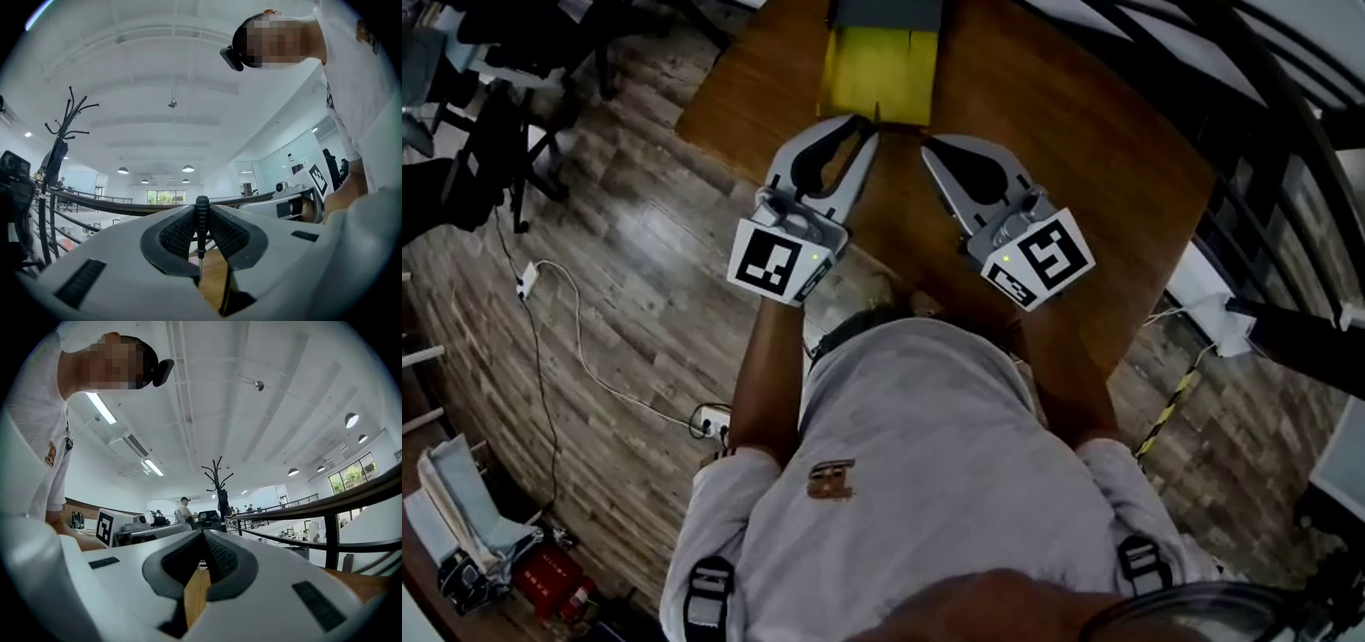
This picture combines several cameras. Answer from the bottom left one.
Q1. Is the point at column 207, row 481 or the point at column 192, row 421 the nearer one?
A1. point at column 192, row 421

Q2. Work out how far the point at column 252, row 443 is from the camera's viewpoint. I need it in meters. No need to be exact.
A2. 4.2

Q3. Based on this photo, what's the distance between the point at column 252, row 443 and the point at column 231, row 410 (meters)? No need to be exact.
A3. 2.2

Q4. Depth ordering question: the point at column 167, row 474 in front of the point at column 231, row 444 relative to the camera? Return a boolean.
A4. False

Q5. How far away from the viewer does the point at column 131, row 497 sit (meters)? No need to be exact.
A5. 4.2

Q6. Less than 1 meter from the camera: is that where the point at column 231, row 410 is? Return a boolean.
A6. False

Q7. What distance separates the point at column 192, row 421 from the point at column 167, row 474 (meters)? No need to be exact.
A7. 3.8

